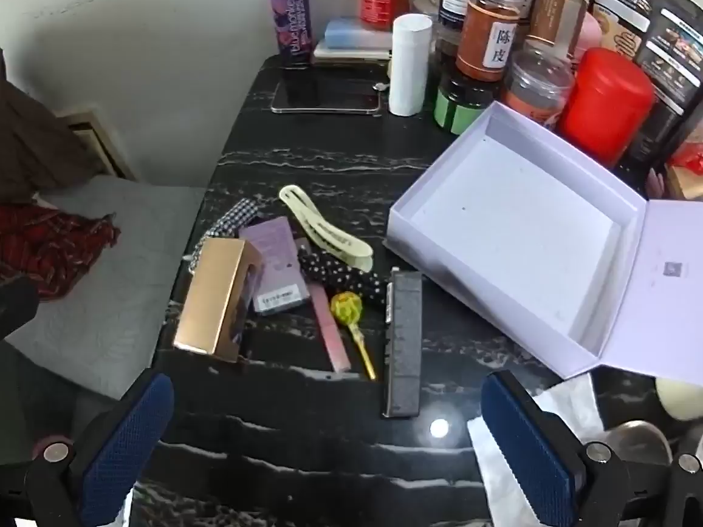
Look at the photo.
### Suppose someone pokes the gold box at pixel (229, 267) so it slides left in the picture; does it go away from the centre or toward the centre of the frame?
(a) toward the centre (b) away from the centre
b

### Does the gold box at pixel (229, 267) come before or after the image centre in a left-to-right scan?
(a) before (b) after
a

